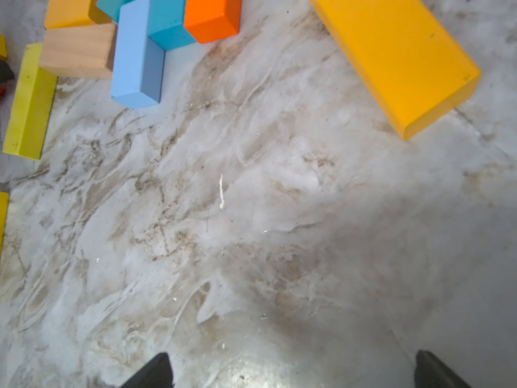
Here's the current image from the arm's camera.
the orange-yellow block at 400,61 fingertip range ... 0.116 metres.
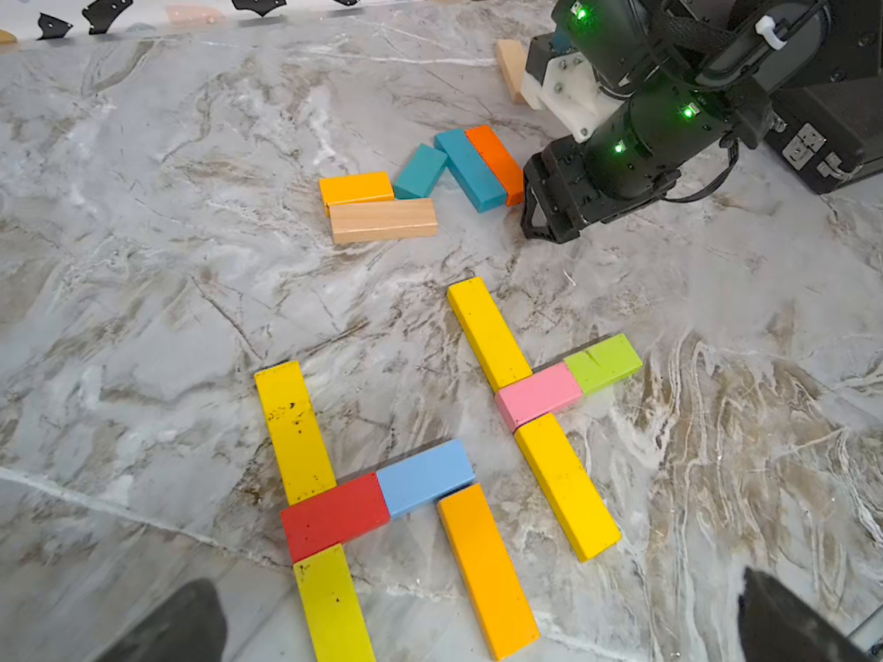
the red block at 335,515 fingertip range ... 0.248 metres.
